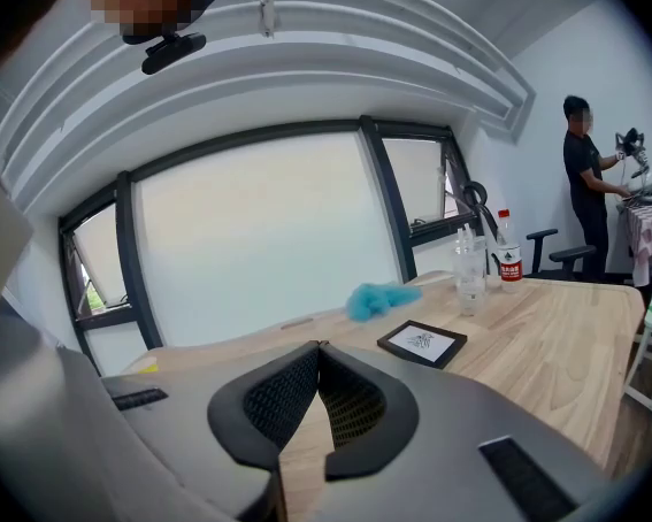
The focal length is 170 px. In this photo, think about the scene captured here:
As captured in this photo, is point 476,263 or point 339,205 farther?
point 339,205

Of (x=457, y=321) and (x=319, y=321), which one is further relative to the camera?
(x=319, y=321)

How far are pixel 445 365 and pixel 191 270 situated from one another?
1.118 m

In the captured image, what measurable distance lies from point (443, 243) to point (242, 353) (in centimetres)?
139.0

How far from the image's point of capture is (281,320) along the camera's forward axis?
935 mm

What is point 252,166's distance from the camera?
87.7cm

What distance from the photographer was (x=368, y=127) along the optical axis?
0.939 m

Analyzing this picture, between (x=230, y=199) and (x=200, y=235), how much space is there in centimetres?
26.0

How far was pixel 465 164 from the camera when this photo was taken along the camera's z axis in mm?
1136

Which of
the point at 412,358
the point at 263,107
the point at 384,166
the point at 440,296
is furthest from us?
the point at 384,166

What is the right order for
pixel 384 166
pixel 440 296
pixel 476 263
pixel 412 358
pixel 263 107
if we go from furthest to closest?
1. pixel 384 166
2. pixel 263 107
3. pixel 440 296
4. pixel 476 263
5. pixel 412 358

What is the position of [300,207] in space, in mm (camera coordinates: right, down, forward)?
(-143, -302, 945)

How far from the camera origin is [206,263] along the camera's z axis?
33.03 inches

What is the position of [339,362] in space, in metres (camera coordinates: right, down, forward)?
(0.007, 0.054, 0.086)

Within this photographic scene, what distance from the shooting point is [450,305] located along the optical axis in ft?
1.353

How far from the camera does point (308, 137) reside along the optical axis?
942mm

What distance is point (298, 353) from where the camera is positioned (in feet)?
0.302

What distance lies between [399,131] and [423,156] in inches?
14.78

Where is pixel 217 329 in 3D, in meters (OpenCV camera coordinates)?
(-0.611, 0.394, 0.858)

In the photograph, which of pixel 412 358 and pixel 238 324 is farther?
pixel 238 324

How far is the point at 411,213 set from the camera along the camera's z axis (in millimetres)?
1264

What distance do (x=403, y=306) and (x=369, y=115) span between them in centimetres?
118.3

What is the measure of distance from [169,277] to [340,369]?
1.148m
